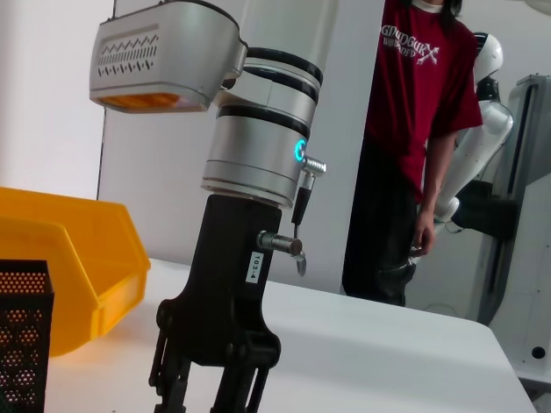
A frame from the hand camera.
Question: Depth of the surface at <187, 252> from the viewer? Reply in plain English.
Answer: In camera coordinates, the surface at <187, 252> has a depth of 82.3 centimetres.

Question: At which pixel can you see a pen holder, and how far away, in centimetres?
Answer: <16, 338>, 29.0 centimetres

